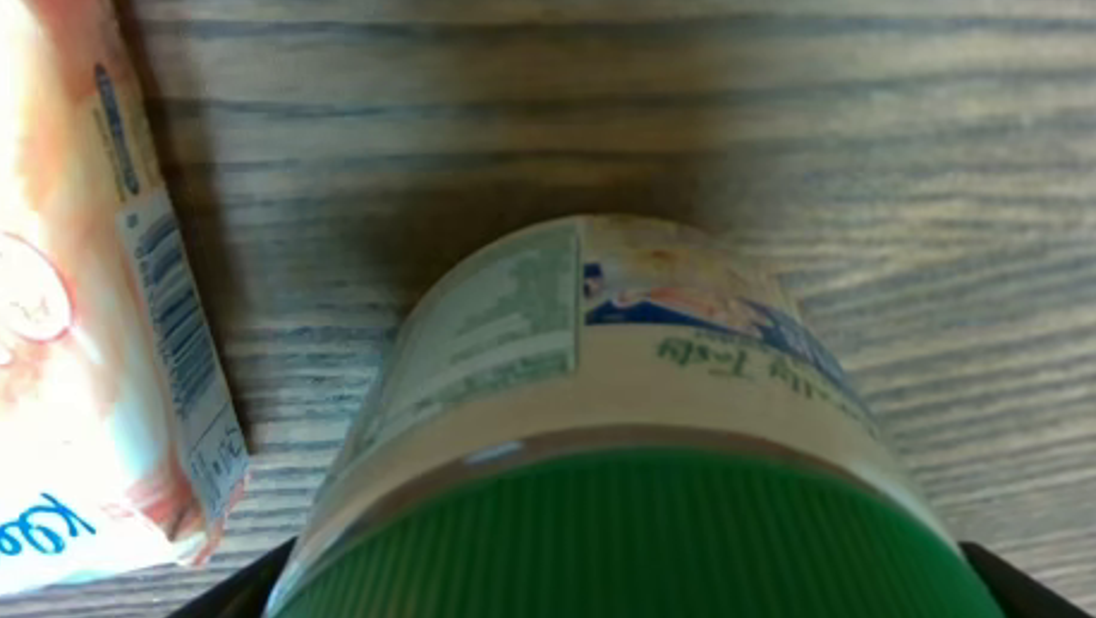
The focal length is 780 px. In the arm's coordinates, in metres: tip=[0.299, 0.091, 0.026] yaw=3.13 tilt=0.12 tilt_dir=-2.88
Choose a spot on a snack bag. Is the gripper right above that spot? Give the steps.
Snack bag: pixel (63, 429)
Where the gripper would land: (620, 430)
Error right in the picture ≈ -0.066 m
Error up in the picture ≈ 0.020 m
Picture right, in the arm's axes = (cos(yaw), sin(yaw)) = (cos(3.13), sin(3.13)) = (-1.000, 0.012)
Picture up, in the arm's axes = (-sin(yaw), cos(yaw)) = (-0.012, -1.000)
Move = error right × picture right + error up × picture up = -0.066 × (-1.000, 0.012) + 0.020 × (-0.012, -1.000) = (0.066, -0.021) m
Target = tip + move = (0.299, 0.091) + (0.066, -0.021) = (0.365, 0.070) m
Distance to move = √(0.066² + (-0.021)²) = 0.069 m
Lined up (within 0.02 m)? 0.069 ≥ 0.02, so no
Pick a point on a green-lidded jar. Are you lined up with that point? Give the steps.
Green-lidded jar: pixel (628, 544)
Where the gripper would land: (620, 430)
Error right in the picture ≈ -0.004 m
Error up in the picture ≈ 0.031 m, after correcting for the viewing angle (in raw pixels, the point is below the landing spot)
Picture right, in the arm's axes = (cos(yaw), sin(yaw)) = (cos(3.13), sin(3.13)) = (-1.000, 0.012)
Picture up, in the arm's axes = (-sin(yaw), cos(yaw)) = (-0.012, -1.000)
Move = error right × picture right + error up × picture up = -0.004 × (-1.000, 0.012) + 0.031 × (-0.012, -1.000) = (0.004, -0.031) m
Target = tip + move = (0.299, 0.091) + (0.004, -0.031) = (0.303, 0.060) m
Distance to move = √(0.004² + (-0.031)²) = 0.031 m
Lined up (within 0.02 m)? 0.031 ≥ 0.02, so no
